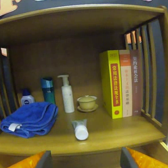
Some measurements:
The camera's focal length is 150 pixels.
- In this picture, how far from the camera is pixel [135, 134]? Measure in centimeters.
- The depth is 38.2cm.
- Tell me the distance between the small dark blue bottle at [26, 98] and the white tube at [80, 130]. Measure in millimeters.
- 351mm
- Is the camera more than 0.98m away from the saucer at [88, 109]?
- no
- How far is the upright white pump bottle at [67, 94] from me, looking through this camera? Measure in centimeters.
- About 62.8cm from the camera.
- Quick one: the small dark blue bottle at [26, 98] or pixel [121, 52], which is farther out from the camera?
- The small dark blue bottle at [26, 98] is further away.
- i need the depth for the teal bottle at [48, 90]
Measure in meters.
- Close to 0.617m.
